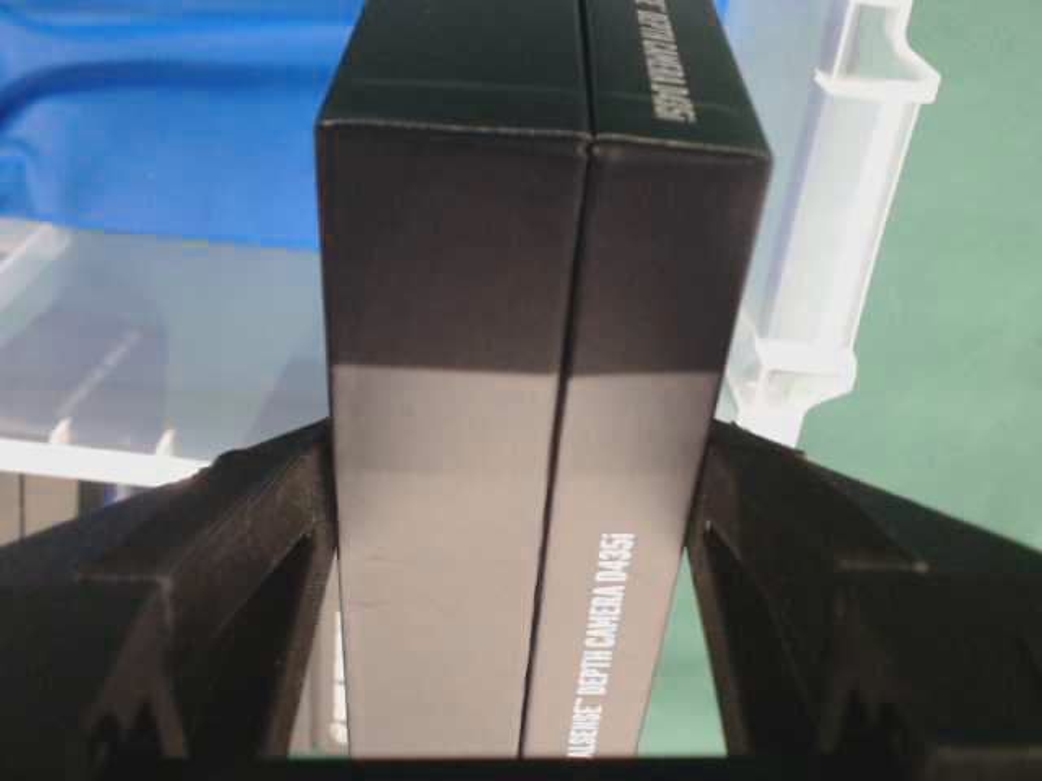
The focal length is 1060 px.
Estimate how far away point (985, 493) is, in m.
0.49
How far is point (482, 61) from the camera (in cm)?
12.1
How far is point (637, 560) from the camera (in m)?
0.15
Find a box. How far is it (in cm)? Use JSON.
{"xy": [536, 407], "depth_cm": 13.2}
